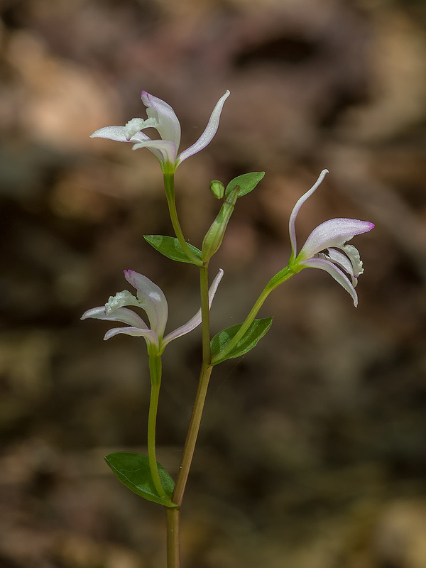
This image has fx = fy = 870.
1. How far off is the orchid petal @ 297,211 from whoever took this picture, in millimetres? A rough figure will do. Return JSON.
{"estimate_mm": 128}
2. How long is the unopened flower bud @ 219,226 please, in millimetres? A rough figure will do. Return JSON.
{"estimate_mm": 12}
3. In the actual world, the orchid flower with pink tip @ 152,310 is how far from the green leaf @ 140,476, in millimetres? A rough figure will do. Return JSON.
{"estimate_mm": 28}
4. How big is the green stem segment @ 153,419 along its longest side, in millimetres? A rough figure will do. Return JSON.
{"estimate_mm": 22}
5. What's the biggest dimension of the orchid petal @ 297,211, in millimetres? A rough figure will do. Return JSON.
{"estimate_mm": 15}
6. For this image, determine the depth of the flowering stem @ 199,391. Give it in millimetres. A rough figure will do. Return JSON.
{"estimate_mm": 133}
